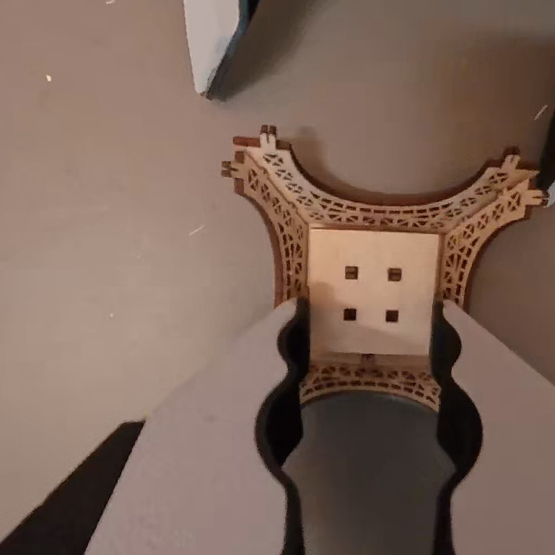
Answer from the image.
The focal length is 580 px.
> Compute the depth difference, the spot at (x=271, y=112) minus the spot at (x=268, y=442).
0.071 metres
> Compute the depth difference, the spot at (x=6, y=149) minus the spot at (x=286, y=539).
0.095 metres
> Compute the depth difference, the spot at (x=94, y=443) minus the spot at (x=237, y=381).
0.064 metres
> Give the 3D distance separating the spot at (x=268, y=442) and the spot at (x=449, y=400).
0.035 metres
> The spot at (x=449, y=400) is how far from the camera?
0.101 metres
